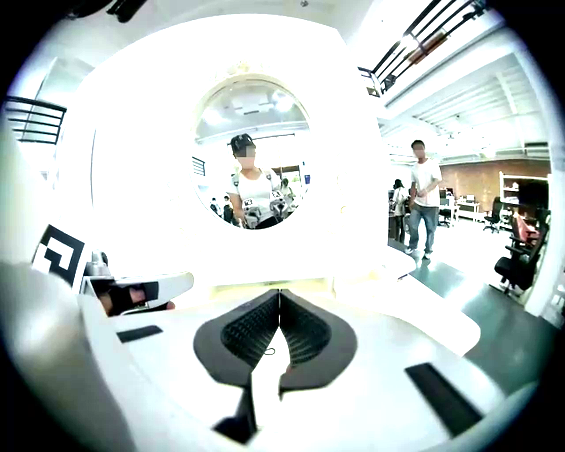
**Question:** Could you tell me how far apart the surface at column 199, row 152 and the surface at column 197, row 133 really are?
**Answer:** About 76 millimeters

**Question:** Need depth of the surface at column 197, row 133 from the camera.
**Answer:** About 393 millimeters

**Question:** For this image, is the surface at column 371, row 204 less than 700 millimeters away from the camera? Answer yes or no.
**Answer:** Yes

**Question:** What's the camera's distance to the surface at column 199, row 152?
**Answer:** About 411 millimeters

